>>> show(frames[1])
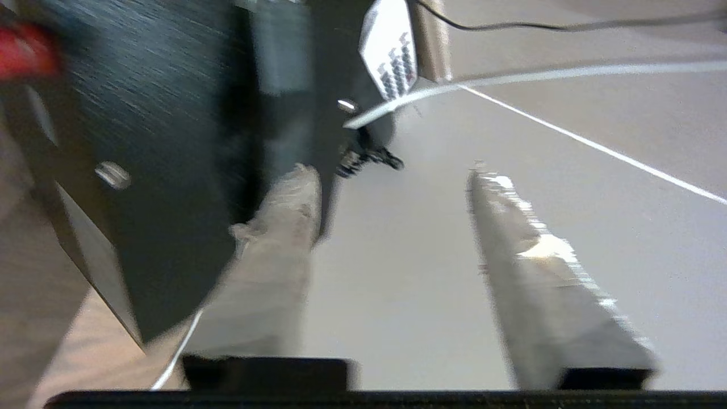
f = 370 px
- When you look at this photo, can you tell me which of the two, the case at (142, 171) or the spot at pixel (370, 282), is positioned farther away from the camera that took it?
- the spot at pixel (370, 282)
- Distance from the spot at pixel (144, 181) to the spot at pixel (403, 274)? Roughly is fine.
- ~38 cm
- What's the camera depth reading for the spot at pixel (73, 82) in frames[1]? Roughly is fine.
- ~15 cm
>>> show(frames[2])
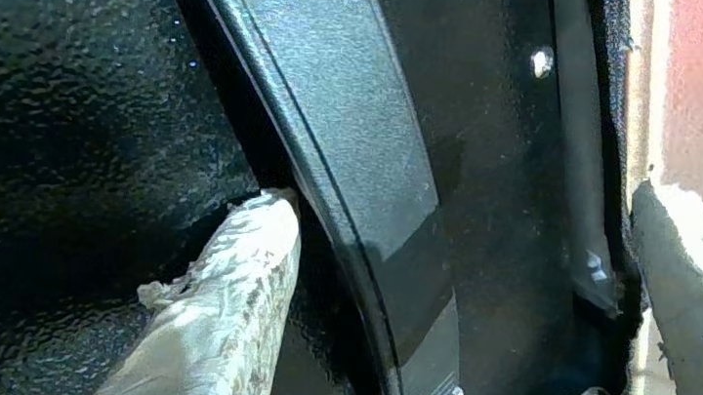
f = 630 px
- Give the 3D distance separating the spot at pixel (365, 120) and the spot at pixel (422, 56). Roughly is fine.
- ~4 cm
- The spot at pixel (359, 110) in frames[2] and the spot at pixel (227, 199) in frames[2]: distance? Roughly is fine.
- ~3 cm
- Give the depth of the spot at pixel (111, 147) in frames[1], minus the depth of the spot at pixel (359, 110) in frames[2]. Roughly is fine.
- 3 cm
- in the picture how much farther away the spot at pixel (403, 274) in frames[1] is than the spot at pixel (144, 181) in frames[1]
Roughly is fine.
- ~32 cm
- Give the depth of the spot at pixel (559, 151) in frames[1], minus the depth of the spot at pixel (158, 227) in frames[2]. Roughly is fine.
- 34 cm
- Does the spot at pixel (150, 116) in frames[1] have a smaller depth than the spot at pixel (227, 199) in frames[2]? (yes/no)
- no
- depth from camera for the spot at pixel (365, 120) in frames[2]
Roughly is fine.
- ~14 cm
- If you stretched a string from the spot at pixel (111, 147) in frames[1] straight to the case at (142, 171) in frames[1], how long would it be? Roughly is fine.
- ~2 cm
